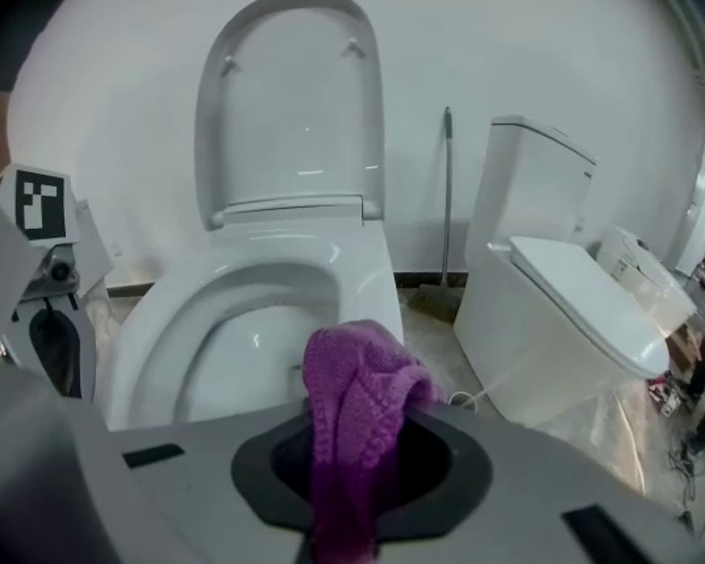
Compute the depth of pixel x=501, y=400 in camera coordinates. I'd estimate 42.3 cm.
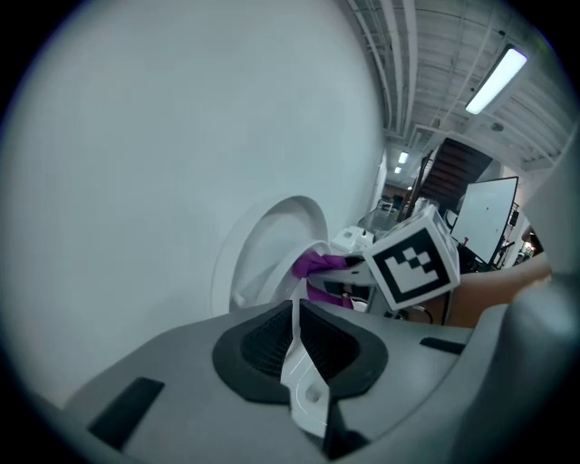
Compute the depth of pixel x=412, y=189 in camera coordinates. I'd estimate 354.5 cm.
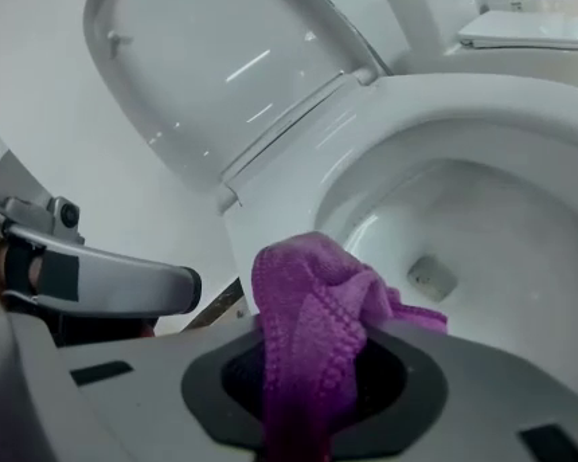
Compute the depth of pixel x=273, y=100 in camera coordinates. I'd estimate 32.7 cm.
